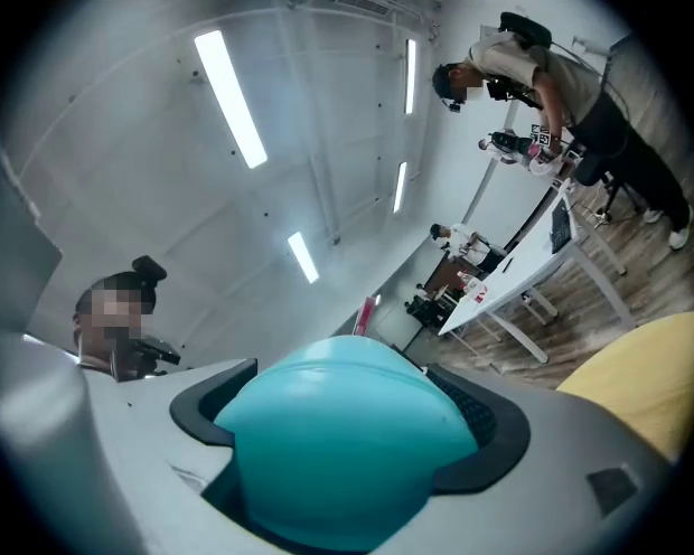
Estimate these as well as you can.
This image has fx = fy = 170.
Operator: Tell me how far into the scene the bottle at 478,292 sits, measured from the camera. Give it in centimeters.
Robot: About 113.3 centimeters.
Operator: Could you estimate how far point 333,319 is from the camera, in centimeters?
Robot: Maybe 426.5 centimeters.
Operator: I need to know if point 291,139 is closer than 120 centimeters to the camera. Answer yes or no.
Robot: No.
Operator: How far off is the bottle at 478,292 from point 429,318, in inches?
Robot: roughly 137.5 inches
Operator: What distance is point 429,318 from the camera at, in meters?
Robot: 4.266 meters from the camera.
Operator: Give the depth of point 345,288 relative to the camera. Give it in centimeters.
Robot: Maybe 465.0 centimeters.
